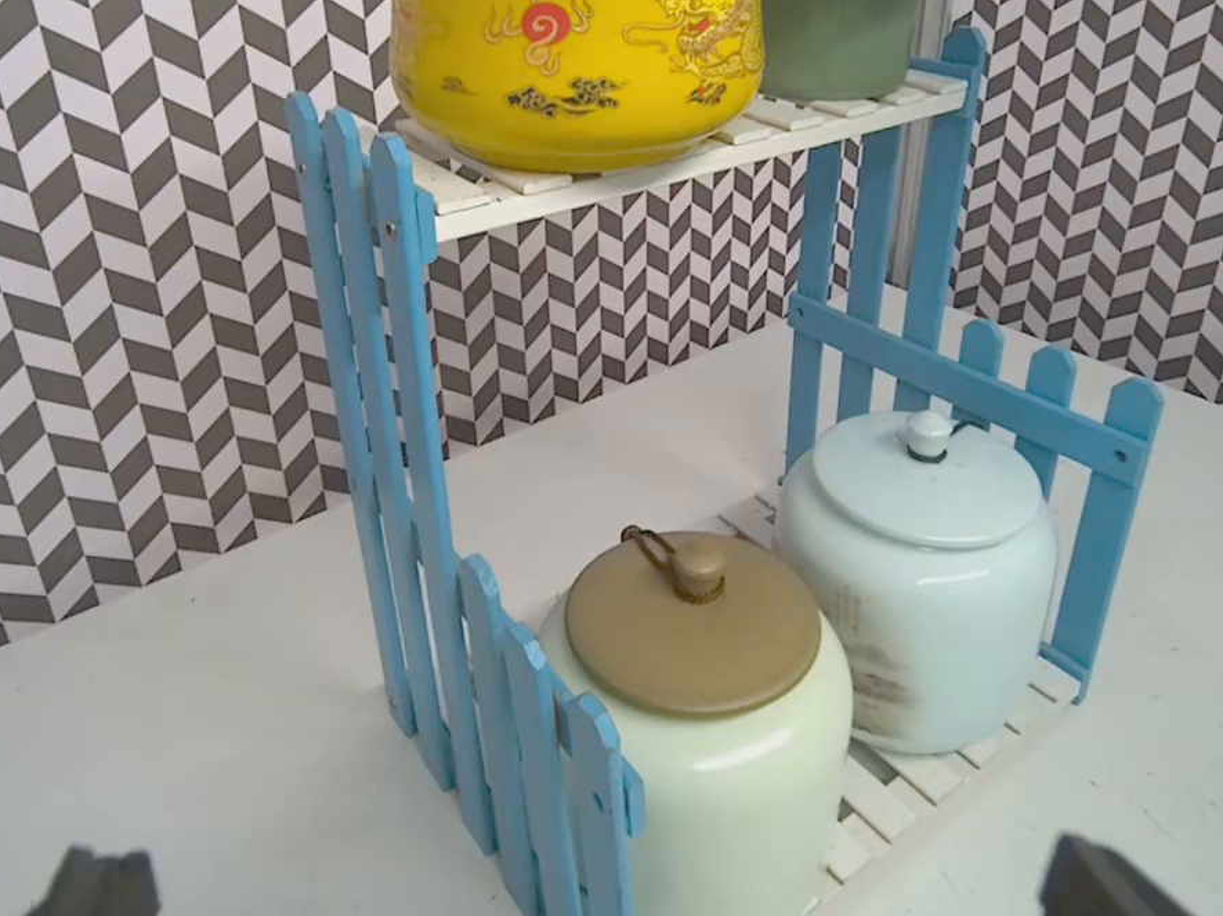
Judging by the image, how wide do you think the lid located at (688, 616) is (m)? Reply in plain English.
The true width of the lid located at (688, 616) is 0.07 m.
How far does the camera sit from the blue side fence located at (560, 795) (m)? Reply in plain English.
From the lens, the blue side fence located at (560, 795) is about 0.30 m away.
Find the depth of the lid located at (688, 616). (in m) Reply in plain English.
The camera depth at the lid located at (688, 616) is 0.36 m.
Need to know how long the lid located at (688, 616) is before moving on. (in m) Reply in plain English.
Lengthwise, the lid located at (688, 616) comes in at around 0.10 m.
